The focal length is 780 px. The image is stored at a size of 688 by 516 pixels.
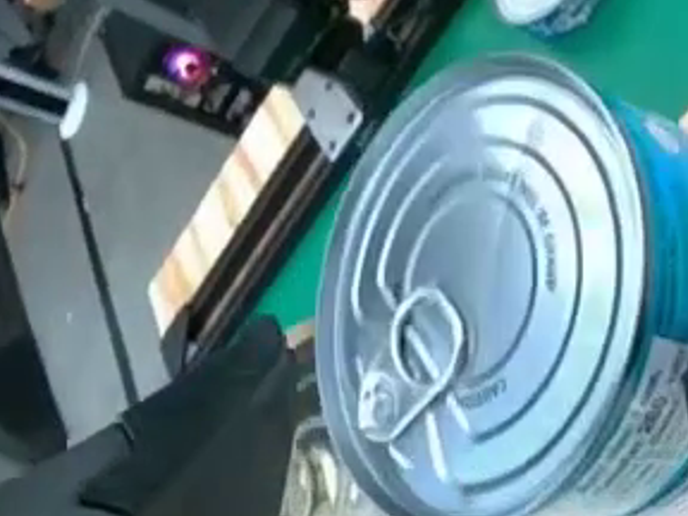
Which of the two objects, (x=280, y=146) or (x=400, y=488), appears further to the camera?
(x=280, y=146)

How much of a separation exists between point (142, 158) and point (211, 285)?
100.93 inches

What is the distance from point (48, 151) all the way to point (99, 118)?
0.56m

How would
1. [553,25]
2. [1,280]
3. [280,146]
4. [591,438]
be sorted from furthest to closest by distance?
[280,146]
[553,25]
[1,280]
[591,438]

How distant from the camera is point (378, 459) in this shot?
0.14 meters

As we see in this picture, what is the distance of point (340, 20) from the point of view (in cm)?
60.9

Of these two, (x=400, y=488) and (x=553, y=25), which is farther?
(x=553, y=25)

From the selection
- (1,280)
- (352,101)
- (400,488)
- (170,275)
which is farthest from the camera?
(170,275)

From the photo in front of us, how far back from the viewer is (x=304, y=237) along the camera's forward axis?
2.421ft

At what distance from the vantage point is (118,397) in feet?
9.55

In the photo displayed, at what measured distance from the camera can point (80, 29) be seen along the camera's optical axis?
13.788 feet

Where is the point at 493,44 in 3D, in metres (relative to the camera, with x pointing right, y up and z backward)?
(0.119, 0.169, -0.596)

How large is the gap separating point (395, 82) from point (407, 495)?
55.6cm

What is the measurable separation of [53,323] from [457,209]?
372.4 cm

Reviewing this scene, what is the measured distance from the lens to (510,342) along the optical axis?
0.406 ft

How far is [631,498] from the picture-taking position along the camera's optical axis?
123 millimetres

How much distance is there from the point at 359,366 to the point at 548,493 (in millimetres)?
51

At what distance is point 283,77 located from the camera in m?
0.60

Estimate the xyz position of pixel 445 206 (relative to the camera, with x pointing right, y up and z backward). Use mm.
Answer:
(19, 10, -143)

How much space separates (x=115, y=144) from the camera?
3534mm

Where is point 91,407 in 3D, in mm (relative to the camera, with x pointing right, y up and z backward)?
(-953, -569, -3085)

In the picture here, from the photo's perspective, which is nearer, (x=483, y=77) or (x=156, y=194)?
(x=483, y=77)
